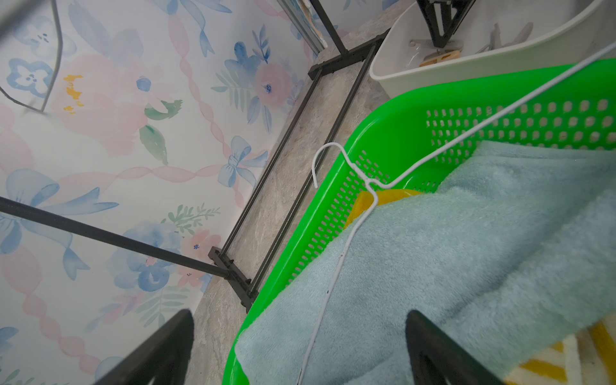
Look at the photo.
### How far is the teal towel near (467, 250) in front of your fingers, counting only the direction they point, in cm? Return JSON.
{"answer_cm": 5.1}

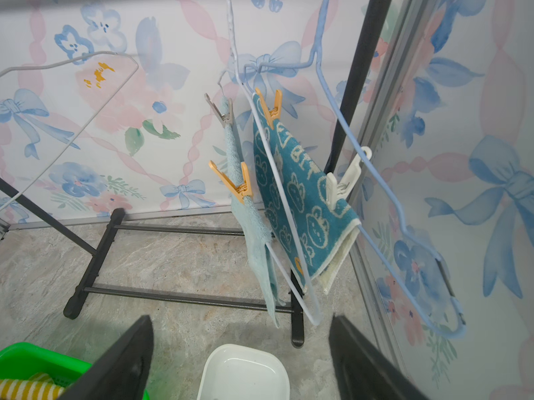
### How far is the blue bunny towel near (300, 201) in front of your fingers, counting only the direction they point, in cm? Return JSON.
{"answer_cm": 22.8}

